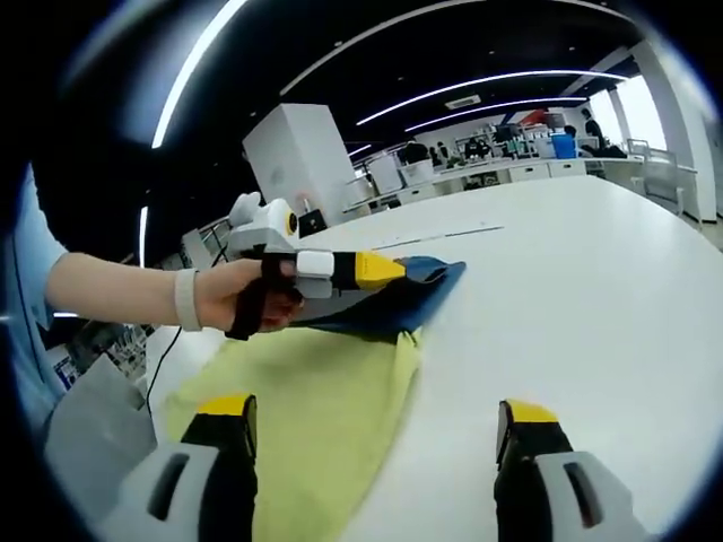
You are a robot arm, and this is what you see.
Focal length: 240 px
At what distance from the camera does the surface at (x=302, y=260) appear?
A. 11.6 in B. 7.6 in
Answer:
B
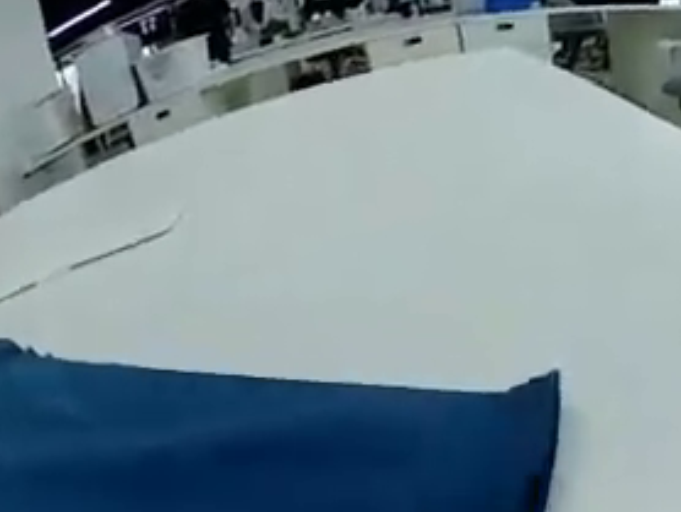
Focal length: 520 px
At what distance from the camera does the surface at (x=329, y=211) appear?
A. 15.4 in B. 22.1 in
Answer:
A
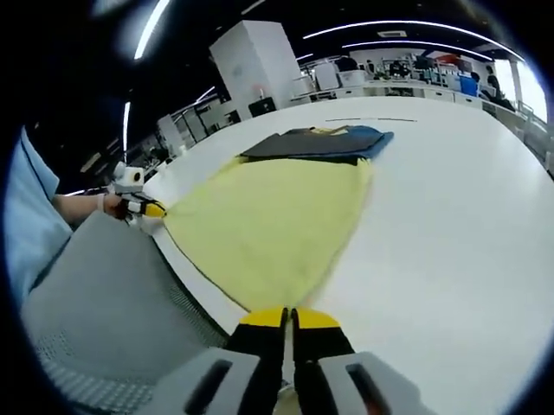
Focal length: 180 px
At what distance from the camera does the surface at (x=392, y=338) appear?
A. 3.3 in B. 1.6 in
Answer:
A
